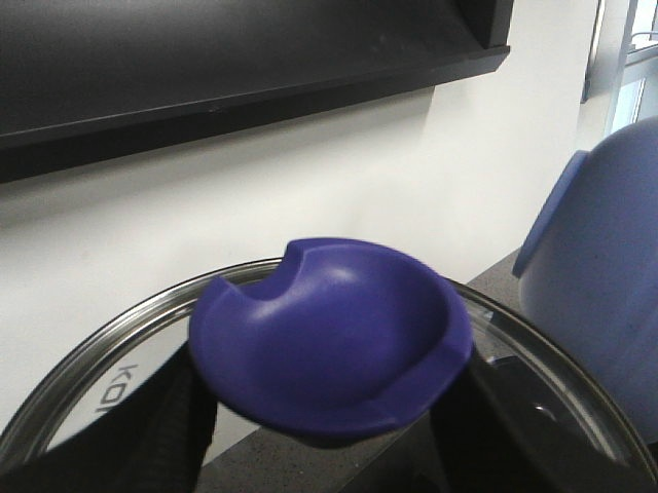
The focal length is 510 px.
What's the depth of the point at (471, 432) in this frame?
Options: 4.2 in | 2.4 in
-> 4.2 in
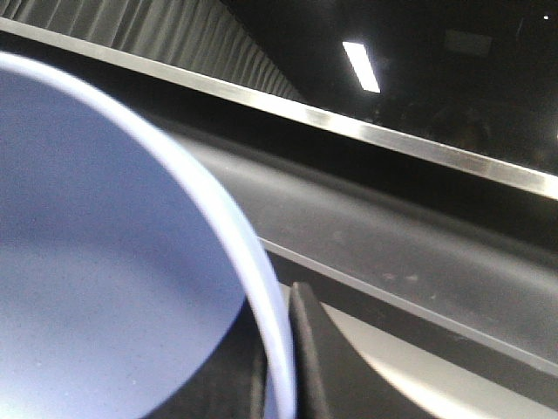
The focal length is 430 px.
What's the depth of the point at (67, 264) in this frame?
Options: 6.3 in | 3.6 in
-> 6.3 in
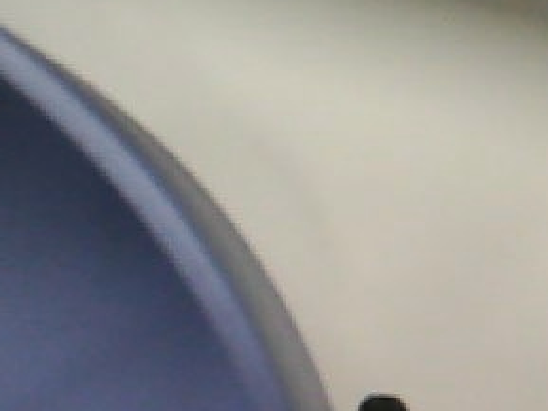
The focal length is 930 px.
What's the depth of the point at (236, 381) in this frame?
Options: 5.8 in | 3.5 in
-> 5.8 in
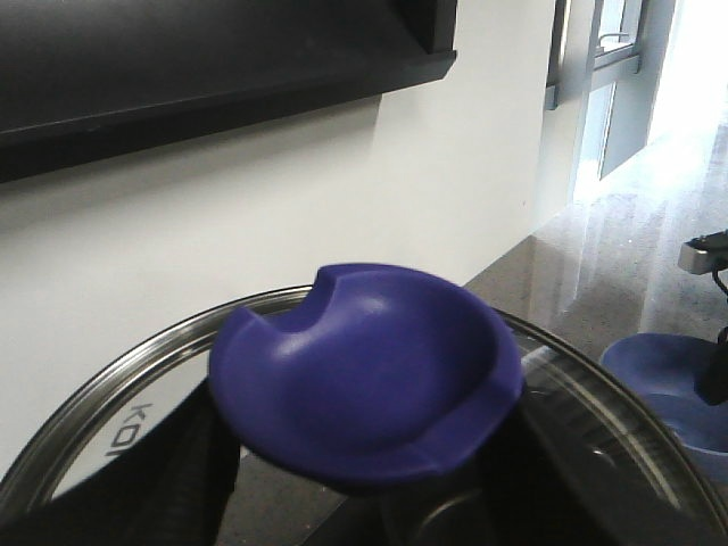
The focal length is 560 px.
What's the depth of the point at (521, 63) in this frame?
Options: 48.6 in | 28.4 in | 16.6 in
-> 28.4 in
